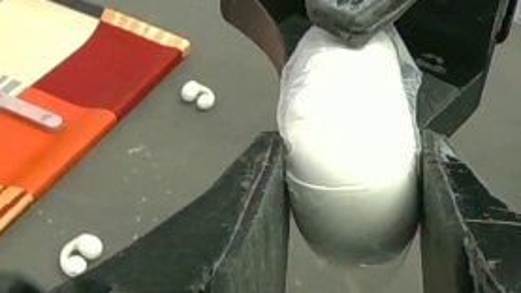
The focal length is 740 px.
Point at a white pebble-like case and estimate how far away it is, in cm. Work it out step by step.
Location: (347, 117)
Opposite edges: (286, 146), (418, 146)
Span in pixels = 418 - 286 = 132 px
Actual span: about 2.4 cm
Distance from the camera = focal length * actual span / span in pixels = 740 * 2.4 / 132 = 13.5 cm
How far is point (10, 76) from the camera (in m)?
0.586
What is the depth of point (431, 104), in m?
0.209
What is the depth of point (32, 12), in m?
0.649
